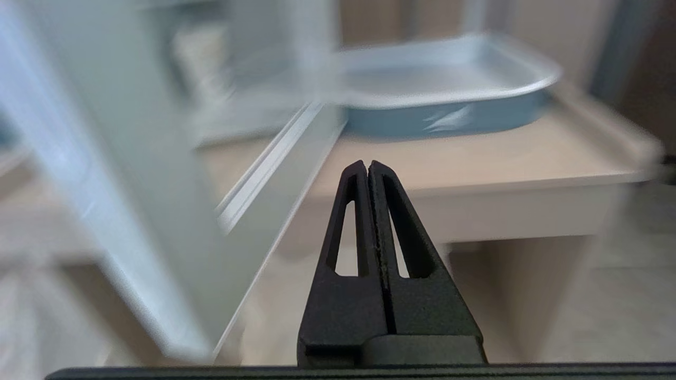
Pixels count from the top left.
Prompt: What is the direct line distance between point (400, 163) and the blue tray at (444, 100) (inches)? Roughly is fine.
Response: 4 in

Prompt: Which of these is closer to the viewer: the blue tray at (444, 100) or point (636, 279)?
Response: the blue tray at (444, 100)

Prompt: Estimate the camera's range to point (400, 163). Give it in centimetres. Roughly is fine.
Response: 46 cm

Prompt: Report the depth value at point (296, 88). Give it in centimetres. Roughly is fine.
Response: 47 cm

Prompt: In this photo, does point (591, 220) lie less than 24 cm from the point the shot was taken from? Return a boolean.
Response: false

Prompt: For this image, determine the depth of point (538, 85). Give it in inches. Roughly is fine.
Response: 19 in

